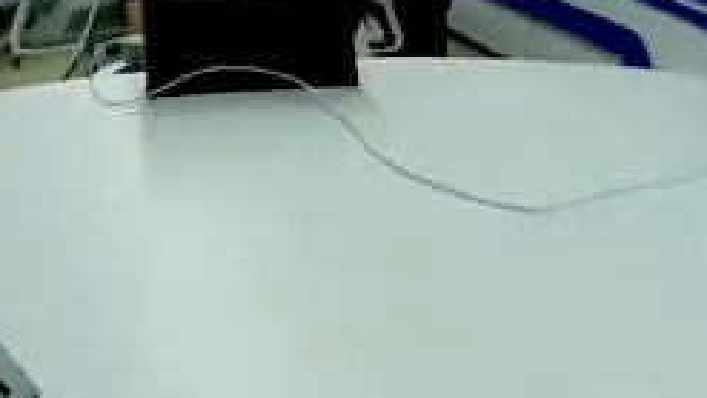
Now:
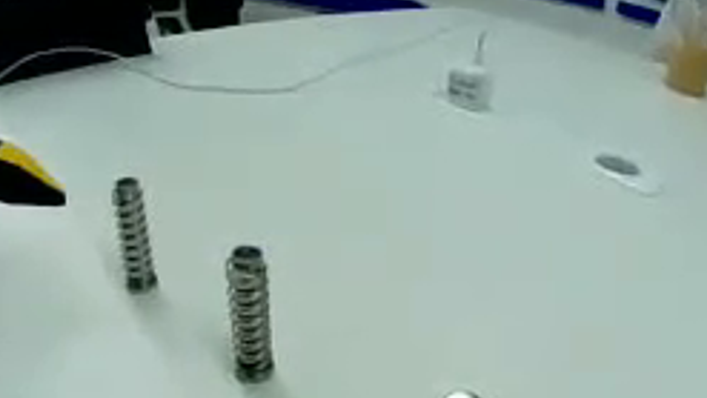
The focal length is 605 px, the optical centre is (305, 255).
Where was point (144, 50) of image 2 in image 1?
[348, 80]
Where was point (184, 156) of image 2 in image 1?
[390, 343]
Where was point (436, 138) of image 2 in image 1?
out of view
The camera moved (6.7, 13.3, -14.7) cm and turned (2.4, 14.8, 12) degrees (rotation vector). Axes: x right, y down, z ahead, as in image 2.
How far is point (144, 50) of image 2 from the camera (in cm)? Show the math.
Match in image 1: (348, 80)
Lens distortion: too large to triangulate
Depth ≈ 77.9 cm
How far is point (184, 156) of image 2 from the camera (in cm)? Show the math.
Match in image 1: (390, 343)
Lens distortion: small
With the camera's turn undone = (390, 343) rotated by (-2.4, -14.8, -12) degrees = (253, 365)
Disparity in y = 365 − 156 = 209 px
Pixels from centre = 365 − 255 = 110 px
Depth = (focal length × move down − pixels from centre × move ahead) ÷ disparity = (605 × 13.3 − 110 × (-14.7)) ÷ 209 = (8046.5 − (-1617)) ÷ 209 = 9663.5 ÷ 209 = 46.2 cm
